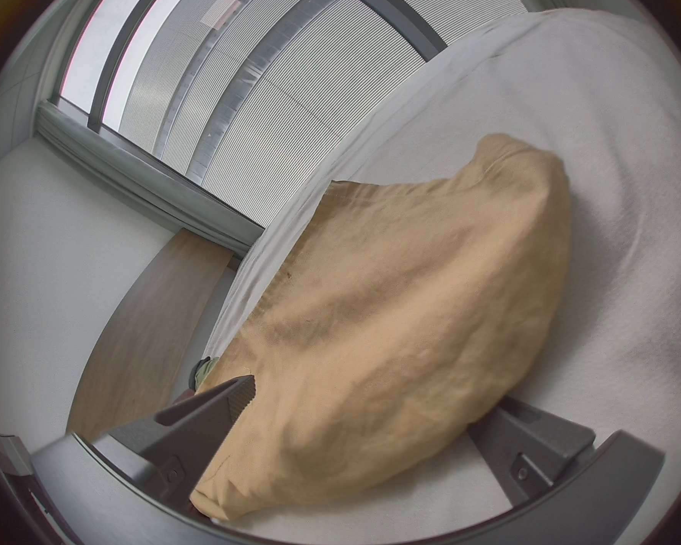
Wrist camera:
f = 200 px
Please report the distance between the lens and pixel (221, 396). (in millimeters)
It's 62 millimeters away.
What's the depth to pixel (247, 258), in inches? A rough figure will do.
Close to 41 inches.
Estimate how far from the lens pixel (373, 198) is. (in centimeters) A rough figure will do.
Pixel (373, 198) sits about 19 centimeters away.
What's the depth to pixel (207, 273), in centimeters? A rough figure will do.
Roughly 102 centimeters.
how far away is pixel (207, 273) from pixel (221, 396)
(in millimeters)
Approximately 1205 millimeters.
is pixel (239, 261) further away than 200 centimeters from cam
Nope
